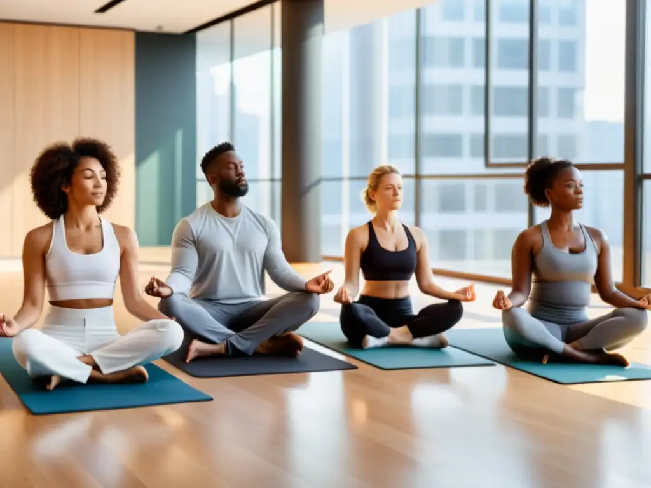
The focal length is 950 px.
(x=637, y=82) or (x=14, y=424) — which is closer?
(x=14, y=424)

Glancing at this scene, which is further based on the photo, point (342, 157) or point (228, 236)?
point (342, 157)

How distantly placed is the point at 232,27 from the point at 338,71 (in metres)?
1.49

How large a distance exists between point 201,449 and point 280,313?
1536 millimetres

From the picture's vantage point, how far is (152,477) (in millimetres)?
2387

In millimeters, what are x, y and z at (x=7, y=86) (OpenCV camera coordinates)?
(-3587, -1774, 10664)

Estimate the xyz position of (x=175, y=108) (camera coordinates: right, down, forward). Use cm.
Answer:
(-187, -168, 1180)

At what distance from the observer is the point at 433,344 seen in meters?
4.52

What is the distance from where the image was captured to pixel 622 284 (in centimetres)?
684

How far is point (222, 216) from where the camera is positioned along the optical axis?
4.38 metres

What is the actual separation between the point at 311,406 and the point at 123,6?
7.60 metres

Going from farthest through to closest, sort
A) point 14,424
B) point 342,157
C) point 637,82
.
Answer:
1. point 342,157
2. point 637,82
3. point 14,424

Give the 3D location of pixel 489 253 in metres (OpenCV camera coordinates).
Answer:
(1.48, 0.09, 8.52)

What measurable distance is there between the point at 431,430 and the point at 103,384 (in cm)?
130

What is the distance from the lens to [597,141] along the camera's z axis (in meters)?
7.18

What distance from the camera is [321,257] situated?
10070mm

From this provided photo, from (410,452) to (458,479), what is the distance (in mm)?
280

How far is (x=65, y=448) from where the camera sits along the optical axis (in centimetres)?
265

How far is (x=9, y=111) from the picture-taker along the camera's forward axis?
10.7 m

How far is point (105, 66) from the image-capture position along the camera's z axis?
11133 mm

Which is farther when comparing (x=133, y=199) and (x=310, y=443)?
(x=133, y=199)

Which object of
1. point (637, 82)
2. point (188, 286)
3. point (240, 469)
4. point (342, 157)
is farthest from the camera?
point (342, 157)

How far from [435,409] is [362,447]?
0.59m
